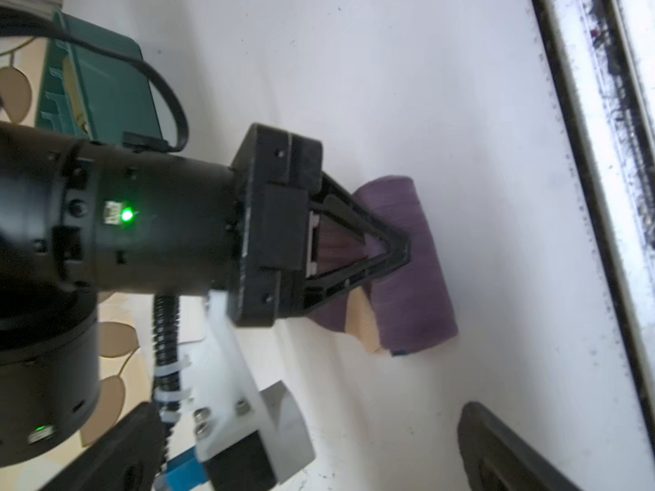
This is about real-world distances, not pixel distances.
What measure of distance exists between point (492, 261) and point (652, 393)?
0.263 ft

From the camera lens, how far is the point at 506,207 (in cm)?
16.3

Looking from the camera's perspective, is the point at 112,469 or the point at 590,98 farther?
the point at 590,98

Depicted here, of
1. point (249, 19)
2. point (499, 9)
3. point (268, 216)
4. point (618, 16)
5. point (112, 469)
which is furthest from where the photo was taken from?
point (249, 19)

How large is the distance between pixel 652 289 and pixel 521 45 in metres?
0.116

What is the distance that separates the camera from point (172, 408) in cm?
12.6

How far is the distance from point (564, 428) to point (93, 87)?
19.38 inches

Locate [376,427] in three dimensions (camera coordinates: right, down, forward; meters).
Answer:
(0.038, 0.134, 0.241)

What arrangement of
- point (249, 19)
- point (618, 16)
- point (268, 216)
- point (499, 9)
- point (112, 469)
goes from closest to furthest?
point (112, 469) < point (268, 216) < point (618, 16) < point (499, 9) < point (249, 19)

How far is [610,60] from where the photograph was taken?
132 mm

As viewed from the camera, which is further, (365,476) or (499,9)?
(365,476)

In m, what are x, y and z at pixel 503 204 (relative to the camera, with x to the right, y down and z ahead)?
(0.091, -0.020, 0.163)

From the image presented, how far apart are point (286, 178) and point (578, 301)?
0.149 metres

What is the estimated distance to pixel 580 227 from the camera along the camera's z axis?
0.482ft

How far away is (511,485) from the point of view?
0.072 meters

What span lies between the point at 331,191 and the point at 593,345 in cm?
14.2

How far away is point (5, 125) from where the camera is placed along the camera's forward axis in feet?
0.312

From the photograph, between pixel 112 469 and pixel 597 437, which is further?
pixel 597 437

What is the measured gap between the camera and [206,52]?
300 millimetres

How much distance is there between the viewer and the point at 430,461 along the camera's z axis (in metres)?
0.216

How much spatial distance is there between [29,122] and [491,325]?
2.651ft

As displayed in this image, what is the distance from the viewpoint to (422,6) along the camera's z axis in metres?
0.172

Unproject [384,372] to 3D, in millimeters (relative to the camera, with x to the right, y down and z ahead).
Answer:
(41, 88, 227)
